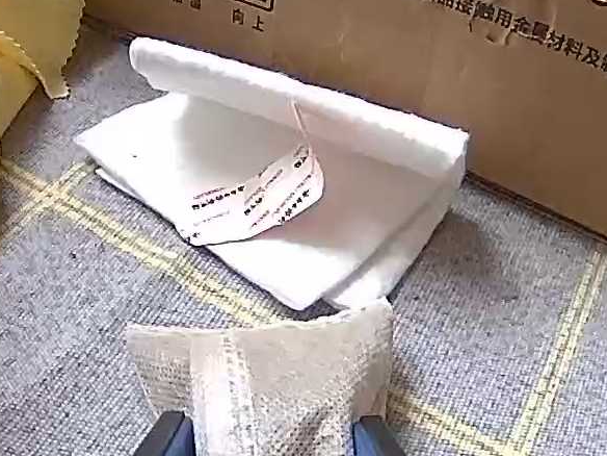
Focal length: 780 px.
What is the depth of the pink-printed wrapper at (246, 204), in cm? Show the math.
Actual size ~ 4.4 cm
Endpoints: (184, 238), (320, 166)
Size in pixels = sqrt((320 - 184)**2 + (238 - 166)**2) = 154 px
Depth = focal length * actual size / size in pixels = 780 * 4.4 / 154 = 22.3 cm
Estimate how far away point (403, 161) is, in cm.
20.2
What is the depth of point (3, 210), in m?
0.22
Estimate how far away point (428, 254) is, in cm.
23.1
